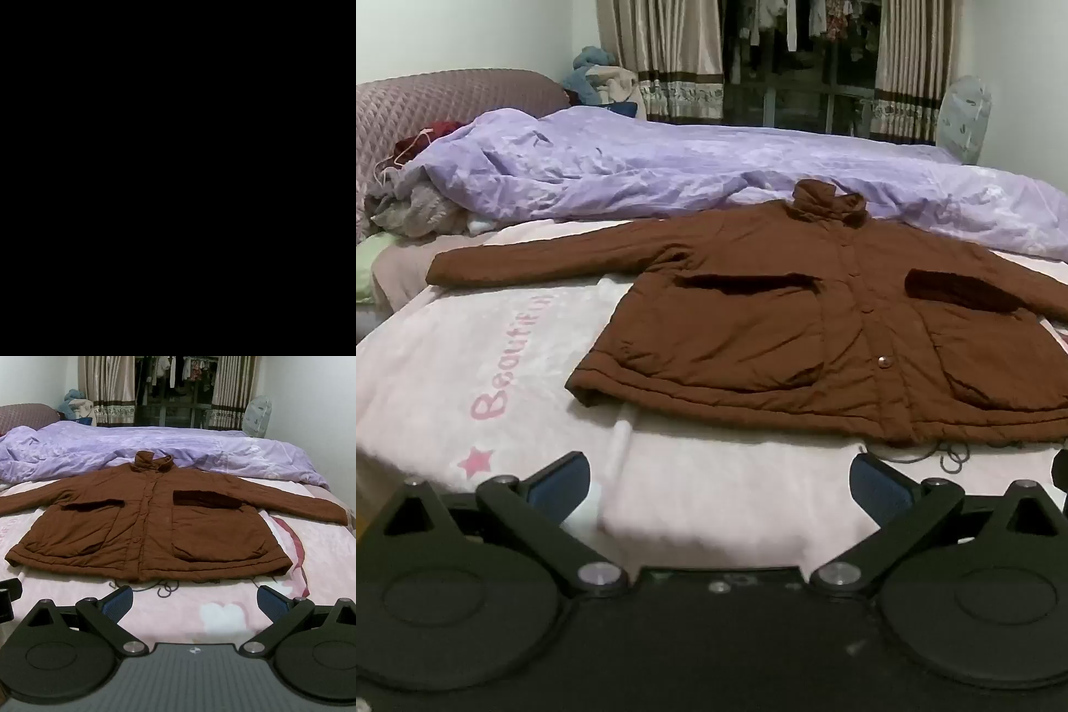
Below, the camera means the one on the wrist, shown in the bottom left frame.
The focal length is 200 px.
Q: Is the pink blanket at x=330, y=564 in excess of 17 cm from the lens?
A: yes
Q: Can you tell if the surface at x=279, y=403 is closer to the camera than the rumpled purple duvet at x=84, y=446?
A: no
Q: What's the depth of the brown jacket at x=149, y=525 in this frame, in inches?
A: About 16.9 in from the camera.
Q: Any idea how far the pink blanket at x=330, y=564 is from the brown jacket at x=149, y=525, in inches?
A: Roughly 16.5 in in a straight line.
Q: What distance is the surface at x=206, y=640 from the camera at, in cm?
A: 25.1 cm, roughly.
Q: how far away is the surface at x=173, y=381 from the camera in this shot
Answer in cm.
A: Roughly 253.2 cm from the viewpoint.
